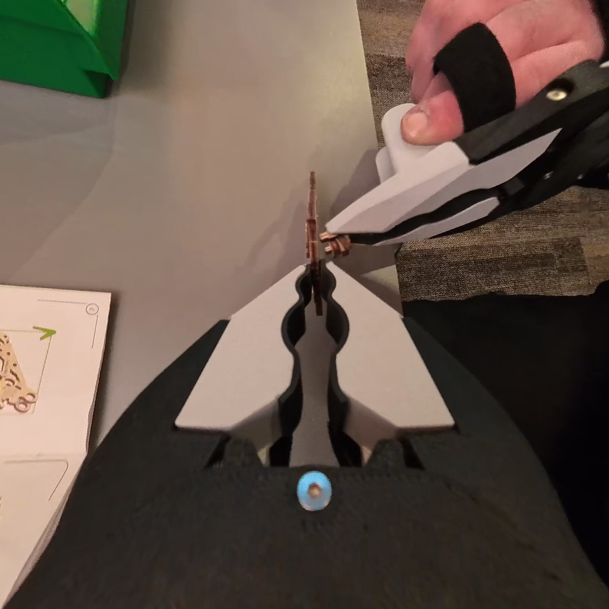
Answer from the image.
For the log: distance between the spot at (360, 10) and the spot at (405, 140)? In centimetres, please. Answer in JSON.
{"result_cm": 137}

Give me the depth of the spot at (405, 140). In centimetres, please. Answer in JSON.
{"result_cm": 13}

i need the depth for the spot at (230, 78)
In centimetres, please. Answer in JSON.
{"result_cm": 20}

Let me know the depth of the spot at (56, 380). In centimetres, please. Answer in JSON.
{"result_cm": 16}

